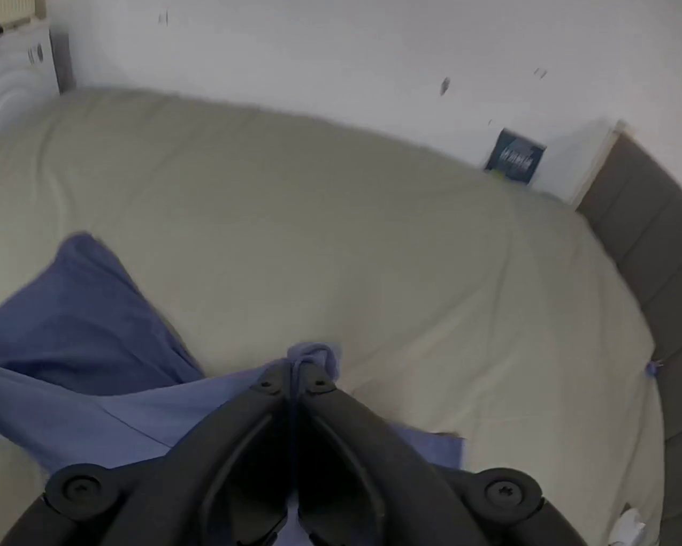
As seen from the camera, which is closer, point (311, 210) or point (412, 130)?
point (311, 210)

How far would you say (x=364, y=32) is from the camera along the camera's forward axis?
68.2 cm

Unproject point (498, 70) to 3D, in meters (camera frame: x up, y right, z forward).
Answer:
(0.562, 0.483, 0.682)

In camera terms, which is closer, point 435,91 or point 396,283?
point 396,283

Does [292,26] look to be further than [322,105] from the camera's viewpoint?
No

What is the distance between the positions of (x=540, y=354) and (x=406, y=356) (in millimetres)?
242

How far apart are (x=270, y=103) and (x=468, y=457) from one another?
1.043m

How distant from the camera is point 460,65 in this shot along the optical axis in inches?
27.49

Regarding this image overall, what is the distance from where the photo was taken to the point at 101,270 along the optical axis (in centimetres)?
34.0

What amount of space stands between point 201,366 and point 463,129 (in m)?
0.936

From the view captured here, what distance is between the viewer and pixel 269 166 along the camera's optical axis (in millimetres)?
609

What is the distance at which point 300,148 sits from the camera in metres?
0.693

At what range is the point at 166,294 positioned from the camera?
36.3cm

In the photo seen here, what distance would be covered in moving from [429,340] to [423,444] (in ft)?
0.469

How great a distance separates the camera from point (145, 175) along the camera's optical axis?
507 mm

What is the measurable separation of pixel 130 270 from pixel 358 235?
372 mm

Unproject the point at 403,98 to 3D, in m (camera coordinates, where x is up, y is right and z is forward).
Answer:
(0.516, 0.204, 0.808)

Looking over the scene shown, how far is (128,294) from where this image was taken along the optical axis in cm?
33.2

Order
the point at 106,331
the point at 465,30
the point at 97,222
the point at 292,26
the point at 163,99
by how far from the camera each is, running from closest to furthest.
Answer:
the point at 106,331, the point at 97,222, the point at 465,30, the point at 292,26, the point at 163,99

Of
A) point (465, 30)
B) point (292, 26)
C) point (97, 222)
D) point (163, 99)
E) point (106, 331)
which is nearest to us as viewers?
point (106, 331)

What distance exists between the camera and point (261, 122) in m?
0.756

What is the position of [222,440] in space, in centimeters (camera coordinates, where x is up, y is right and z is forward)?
(-4.2, -2.8, 6.5)

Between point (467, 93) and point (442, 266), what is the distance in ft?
1.986
